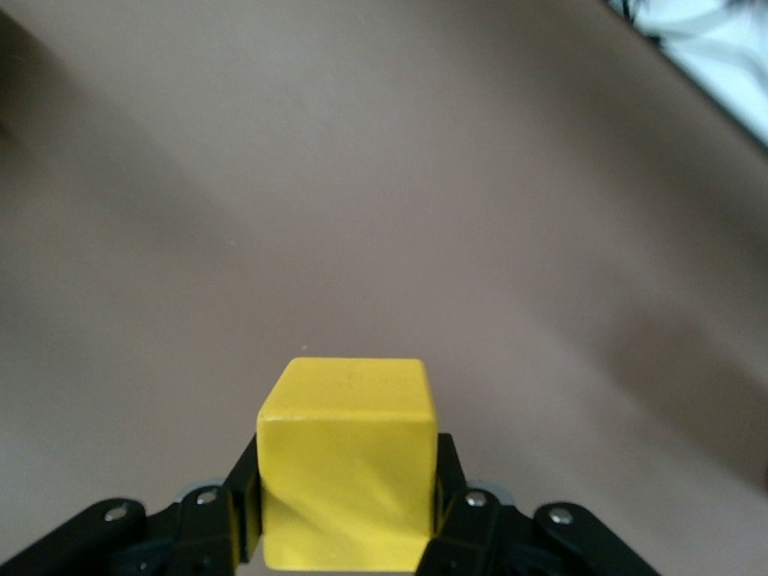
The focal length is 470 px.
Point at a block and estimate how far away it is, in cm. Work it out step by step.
Pixel: (348, 462)
Endpoints: (258, 465), (436, 465)
Apparent span = 436 - 258 = 178 px
Real span ≈ 4.9 cm
Distance = focal length * real span / apparent span = 470 * 4.9 / 178 = 12.9 cm
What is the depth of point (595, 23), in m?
0.432
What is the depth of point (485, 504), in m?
0.112
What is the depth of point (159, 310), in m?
0.479
